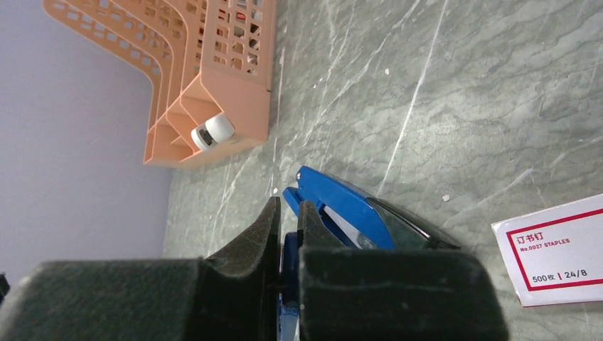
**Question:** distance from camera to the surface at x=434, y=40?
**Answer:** 20.6 cm

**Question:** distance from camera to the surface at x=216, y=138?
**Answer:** 33.5 cm

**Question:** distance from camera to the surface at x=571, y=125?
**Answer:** 14.1 cm

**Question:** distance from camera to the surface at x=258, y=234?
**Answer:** 9.8 cm

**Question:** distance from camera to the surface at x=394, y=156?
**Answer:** 22.1 cm

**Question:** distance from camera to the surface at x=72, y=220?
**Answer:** 65.8 cm

